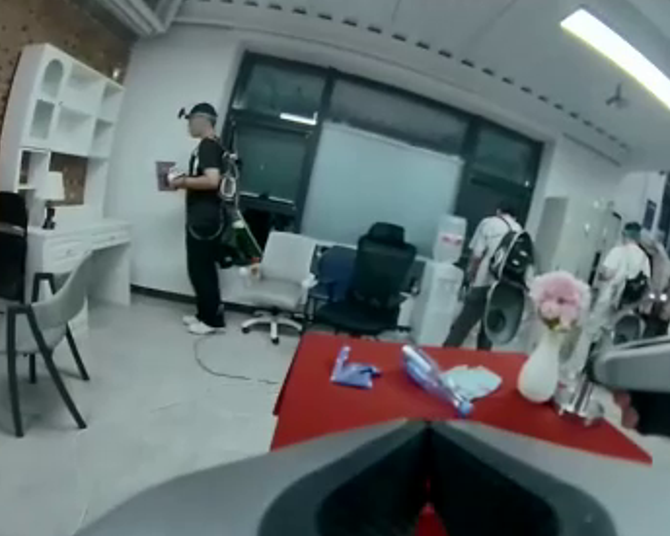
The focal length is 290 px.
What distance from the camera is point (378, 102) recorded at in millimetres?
3014

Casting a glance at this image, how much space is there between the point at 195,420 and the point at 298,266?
160.6cm

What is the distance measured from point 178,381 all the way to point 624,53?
3390mm

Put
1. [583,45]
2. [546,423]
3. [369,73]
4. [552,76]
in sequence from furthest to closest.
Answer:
[369,73], [552,76], [583,45], [546,423]

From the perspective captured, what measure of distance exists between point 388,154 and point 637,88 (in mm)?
2618

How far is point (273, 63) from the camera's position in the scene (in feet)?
9.56

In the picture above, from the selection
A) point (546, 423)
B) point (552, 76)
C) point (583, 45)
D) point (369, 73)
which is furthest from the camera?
point (369, 73)

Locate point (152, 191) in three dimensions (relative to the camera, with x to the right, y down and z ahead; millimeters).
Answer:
(-1777, -715, 2762)

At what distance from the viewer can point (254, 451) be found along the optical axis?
1.33m

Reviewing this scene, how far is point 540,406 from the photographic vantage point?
59.0 centimetres

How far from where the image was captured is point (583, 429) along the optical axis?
485 millimetres

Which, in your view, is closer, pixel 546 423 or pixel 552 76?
pixel 546 423

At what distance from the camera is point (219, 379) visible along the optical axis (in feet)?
6.17

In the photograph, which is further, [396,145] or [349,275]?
[396,145]

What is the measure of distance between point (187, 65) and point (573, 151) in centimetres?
439.5

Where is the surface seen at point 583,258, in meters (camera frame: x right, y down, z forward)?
(2.763, -0.132, 2.551)

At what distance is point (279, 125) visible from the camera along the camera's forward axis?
3001 millimetres

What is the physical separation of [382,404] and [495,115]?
348.7 cm

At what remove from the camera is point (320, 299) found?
2.56 metres

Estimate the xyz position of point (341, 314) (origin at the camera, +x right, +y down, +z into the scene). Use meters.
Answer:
(0.043, 0.340, 2.159)

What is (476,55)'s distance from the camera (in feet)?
7.46

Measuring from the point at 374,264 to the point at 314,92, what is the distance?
2017 mm

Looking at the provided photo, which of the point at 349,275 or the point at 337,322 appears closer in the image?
the point at 337,322
